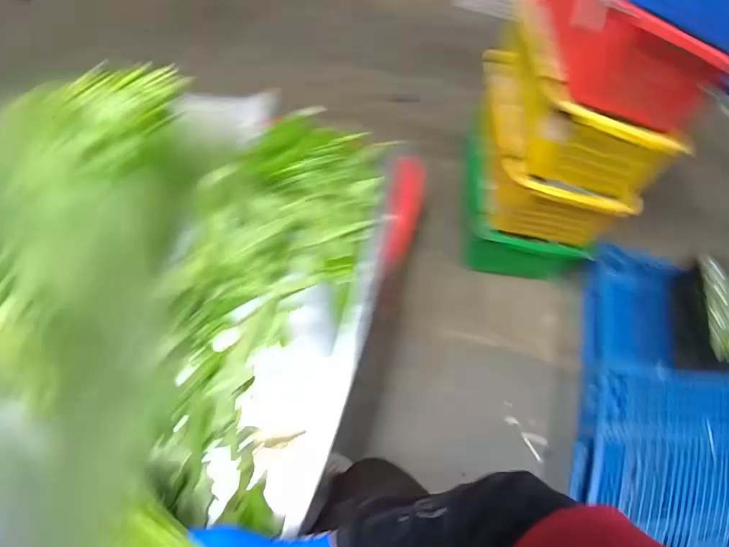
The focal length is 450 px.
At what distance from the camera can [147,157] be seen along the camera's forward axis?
539 mm

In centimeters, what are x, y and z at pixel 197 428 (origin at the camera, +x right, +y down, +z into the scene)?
(-22.6, 22.2, 56.5)

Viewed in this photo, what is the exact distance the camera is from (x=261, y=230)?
70.0cm

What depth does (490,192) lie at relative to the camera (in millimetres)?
1342

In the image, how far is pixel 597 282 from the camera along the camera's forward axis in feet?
4.601

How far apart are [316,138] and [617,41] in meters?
0.636

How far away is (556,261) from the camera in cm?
145.5

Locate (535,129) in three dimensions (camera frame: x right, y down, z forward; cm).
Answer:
(44.7, -35.3, 103.2)

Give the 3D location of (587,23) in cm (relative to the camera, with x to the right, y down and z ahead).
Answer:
(45.8, -46.3, 68.4)

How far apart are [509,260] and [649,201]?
545 millimetres

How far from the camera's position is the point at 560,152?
1.037 m

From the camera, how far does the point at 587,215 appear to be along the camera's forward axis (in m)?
1.241

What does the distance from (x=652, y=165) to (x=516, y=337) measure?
29.32 inches

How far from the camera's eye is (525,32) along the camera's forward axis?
36.98 inches

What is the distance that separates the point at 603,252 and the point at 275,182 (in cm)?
114.2

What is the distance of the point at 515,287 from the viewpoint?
157.8cm
